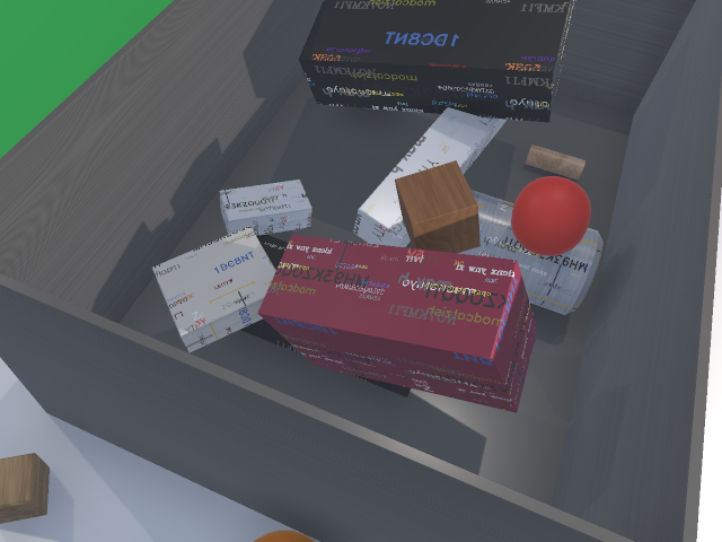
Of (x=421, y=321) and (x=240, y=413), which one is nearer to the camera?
(x=240, y=413)

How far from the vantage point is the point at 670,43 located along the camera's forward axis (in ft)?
2.251

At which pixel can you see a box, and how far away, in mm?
(216, 287), 471 mm

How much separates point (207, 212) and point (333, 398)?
0.786ft

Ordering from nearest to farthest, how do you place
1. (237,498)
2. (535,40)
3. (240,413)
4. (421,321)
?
(240,413) → (421,321) → (237,498) → (535,40)

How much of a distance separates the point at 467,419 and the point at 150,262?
12.31 inches

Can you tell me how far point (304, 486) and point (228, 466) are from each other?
6.2cm

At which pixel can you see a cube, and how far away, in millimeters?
(439,209), 432 millimeters

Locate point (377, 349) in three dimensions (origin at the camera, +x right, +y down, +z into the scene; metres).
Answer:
(0.010, 0.051, 0.400)

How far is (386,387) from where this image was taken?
1.655ft

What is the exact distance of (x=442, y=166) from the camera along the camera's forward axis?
17.94 inches

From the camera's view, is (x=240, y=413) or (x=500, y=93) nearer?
(x=240, y=413)

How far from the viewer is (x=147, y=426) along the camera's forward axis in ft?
1.312

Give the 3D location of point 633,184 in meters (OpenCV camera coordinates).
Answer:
(0.265, -0.084, 0.616)

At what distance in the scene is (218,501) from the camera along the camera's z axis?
0.463 m

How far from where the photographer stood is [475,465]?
0.493 m

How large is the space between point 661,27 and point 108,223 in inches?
23.62

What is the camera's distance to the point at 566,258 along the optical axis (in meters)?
0.528

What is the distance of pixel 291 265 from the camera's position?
0.431 metres
